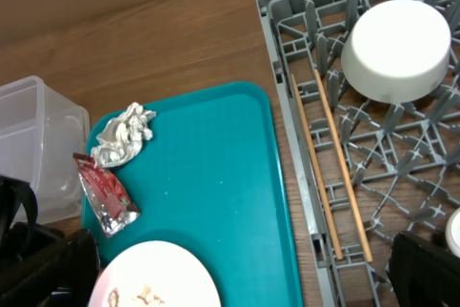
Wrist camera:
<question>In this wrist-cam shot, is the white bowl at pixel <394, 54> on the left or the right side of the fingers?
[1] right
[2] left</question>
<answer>[1] right</answer>
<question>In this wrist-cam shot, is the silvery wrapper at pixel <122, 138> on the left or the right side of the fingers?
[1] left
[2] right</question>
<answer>[1] left</answer>
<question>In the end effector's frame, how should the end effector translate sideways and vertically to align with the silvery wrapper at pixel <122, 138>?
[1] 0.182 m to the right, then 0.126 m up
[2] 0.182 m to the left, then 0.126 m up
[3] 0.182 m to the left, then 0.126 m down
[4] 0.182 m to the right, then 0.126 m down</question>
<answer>[3] 0.182 m to the left, then 0.126 m down</answer>
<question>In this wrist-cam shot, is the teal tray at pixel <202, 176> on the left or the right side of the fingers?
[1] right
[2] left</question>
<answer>[2] left</answer>
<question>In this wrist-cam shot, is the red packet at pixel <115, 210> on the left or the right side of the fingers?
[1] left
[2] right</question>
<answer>[1] left</answer>
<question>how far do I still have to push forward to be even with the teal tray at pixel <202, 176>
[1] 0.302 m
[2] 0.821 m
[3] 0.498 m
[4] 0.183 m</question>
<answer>[1] 0.302 m</answer>
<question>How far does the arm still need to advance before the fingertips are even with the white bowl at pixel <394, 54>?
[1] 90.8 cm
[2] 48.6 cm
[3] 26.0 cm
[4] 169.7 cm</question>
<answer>[3] 26.0 cm</answer>
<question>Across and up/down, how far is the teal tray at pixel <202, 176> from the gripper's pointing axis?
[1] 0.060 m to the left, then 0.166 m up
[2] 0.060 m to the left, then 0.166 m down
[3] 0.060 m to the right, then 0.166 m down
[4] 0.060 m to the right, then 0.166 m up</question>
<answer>[2] 0.060 m to the left, then 0.166 m down</answer>
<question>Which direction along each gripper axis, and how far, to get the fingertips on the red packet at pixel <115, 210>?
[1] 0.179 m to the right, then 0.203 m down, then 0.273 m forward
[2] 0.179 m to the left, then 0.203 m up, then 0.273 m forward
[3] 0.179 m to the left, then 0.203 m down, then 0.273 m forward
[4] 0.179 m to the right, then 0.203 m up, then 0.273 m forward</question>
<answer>[3] 0.179 m to the left, then 0.203 m down, then 0.273 m forward</answer>
